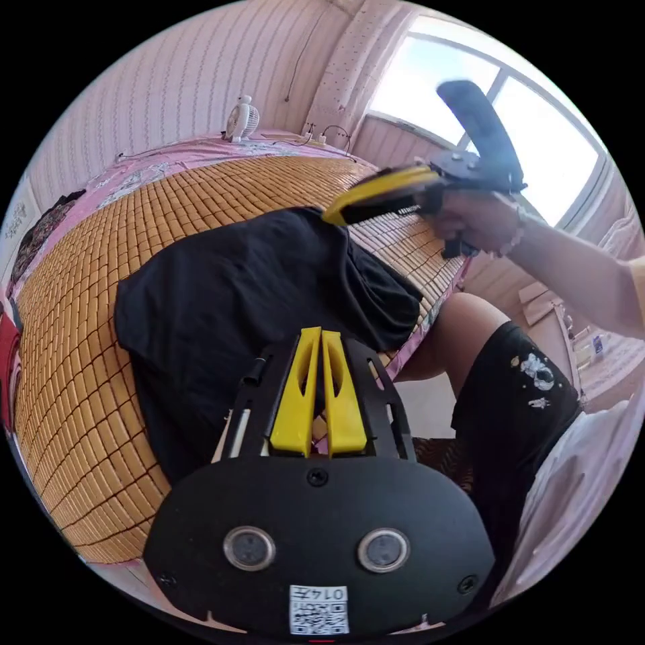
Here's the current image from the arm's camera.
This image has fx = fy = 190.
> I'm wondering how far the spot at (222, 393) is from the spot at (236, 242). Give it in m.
Just about 0.23 m.
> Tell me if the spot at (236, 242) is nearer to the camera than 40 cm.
Yes.
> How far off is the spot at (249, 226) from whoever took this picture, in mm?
Somewhere near 289 mm.
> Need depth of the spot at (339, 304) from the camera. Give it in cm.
27 cm or so.
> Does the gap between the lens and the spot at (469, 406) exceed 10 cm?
Yes.
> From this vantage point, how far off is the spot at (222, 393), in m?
Close to 0.18 m.
